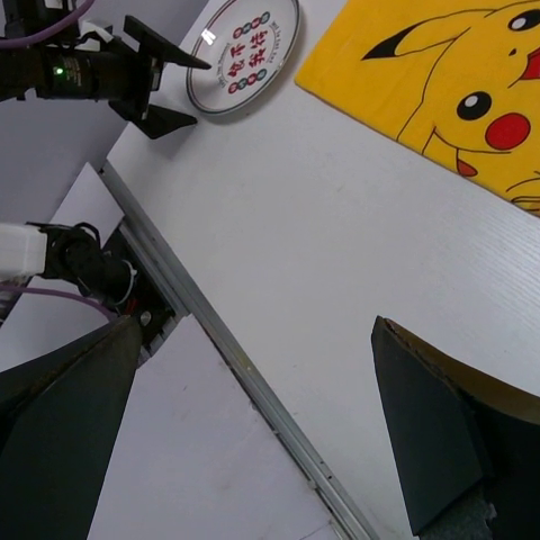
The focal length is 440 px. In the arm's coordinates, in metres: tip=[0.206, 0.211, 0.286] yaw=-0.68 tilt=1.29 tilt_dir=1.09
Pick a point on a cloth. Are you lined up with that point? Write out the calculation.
Cloth: pixel (511, 92)
Where the gripper would land, going straight down: (454, 390)
Error right in the image ≈ 0.085 m
Error up in the image ≈ 0.253 m
Image right, in the arm's axes = (cos(yaw), sin(yaw)) = (cos(-0.68), sin(-0.68)) = (0.778, -0.629)
Image up, in the arm's axes = (-sin(yaw), cos(yaw)) = (0.629, 0.778)
Move = error right * image right + error up * image up = 0.085 * (0.778, -0.629) + 0.253 * (0.629, 0.778) = (0.225, 0.143) m
New position = tip + move = (0.206, 0.211) + (0.225, 0.143) = (0.431, 0.354) m
Length of the move = sqrt(0.225^2 + 0.143^2) = 0.267 m
Lined up (within 0.02 m)? 0.267 >= 0.02, so no
